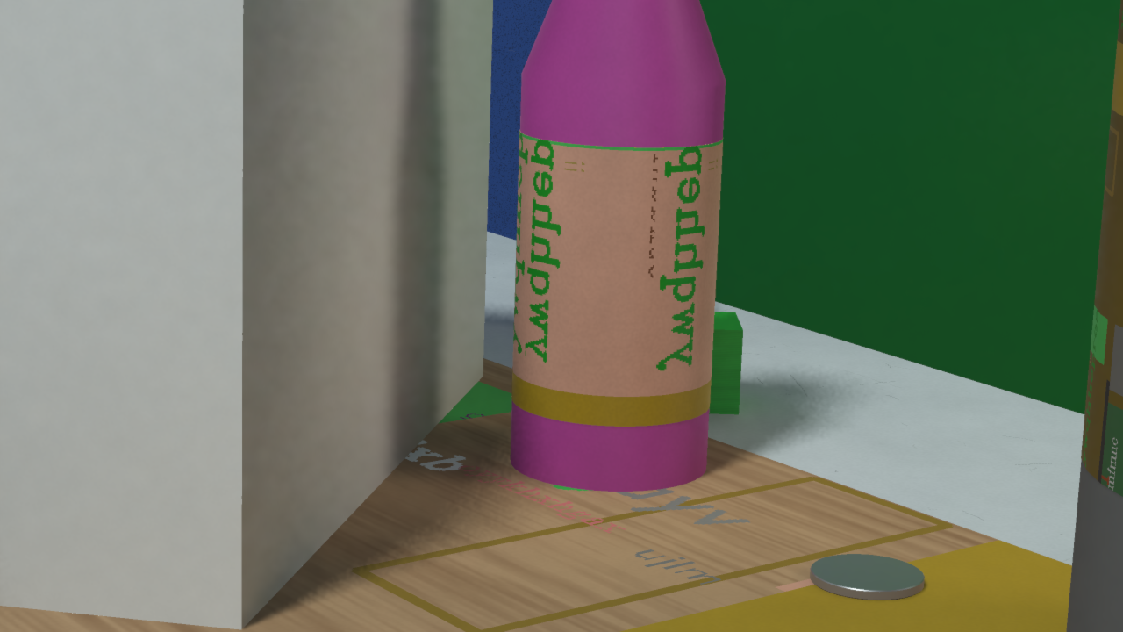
Question: I'm trying to figure out if the point at 461,396 or the coin @ 867,577 is closer to the camera. Which?
Answer: The coin @ 867,577.

Question: Could you work out the distance between the coin @ 867,577 and the point at 556,89?
Answer: About 12.5 cm.

Question: In this image, which is closer: the point at 138,12 or the point at 1083,263?
Answer: The point at 138,12.

Question: Is the point at 413,220 farther from the camera than the point at 504,26? True or false?
Answer: False.

Question: Estimate the true distance between the point at 461,396 and the point at 1083,263.
Answer: About 38.2 cm.

Question: Tell me the distance between the camera and the point at 556,89.
Answer: About 46.9 cm.

Question: Estimate how far the point at 413,220 lies from the point at 504,26 in the physical scene.
Answer: About 300.7 cm.

